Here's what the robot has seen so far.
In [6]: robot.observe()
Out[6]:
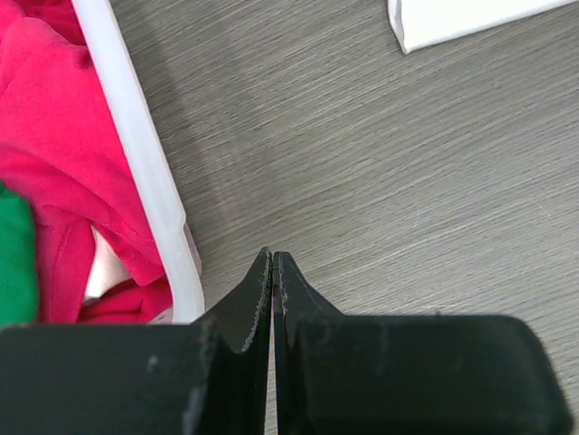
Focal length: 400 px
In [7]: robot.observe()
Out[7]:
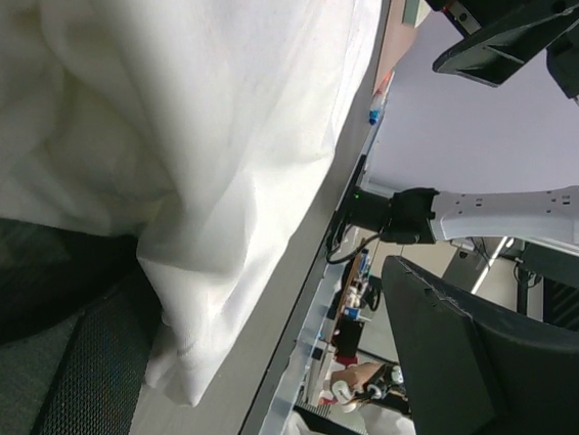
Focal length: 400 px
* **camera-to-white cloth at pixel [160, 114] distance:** 8.1 centimetres
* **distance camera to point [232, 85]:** 9.6 centimetres
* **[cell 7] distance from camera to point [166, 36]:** 7.1 centimetres
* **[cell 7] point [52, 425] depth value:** 7.5 centimetres
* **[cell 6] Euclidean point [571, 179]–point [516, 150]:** 3.6 centimetres
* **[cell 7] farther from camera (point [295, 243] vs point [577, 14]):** point [295, 243]
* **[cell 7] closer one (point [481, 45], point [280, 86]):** point [280, 86]
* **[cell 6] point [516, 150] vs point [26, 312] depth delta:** 3.7 centimetres
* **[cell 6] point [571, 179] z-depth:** 24.3 centimetres
